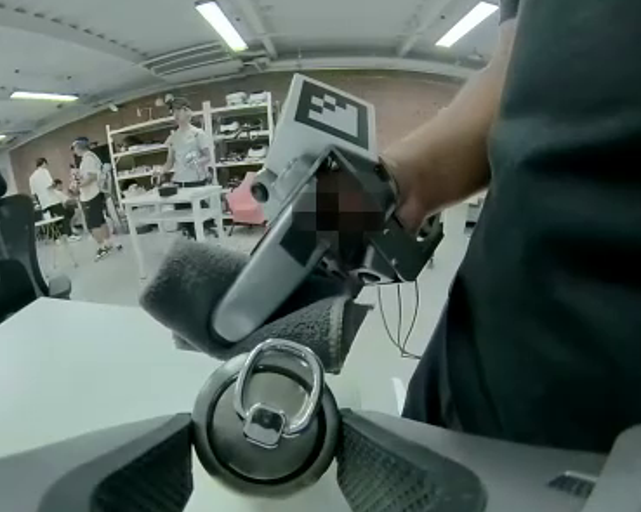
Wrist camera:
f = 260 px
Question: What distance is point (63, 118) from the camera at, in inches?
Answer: 131.5in

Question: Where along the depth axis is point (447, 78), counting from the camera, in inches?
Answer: 157.7in

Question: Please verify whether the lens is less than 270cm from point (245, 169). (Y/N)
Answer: N

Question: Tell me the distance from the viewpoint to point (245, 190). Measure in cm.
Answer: 349.4cm

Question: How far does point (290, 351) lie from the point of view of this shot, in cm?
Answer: 10.1cm

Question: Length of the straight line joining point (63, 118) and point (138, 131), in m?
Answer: 1.937m

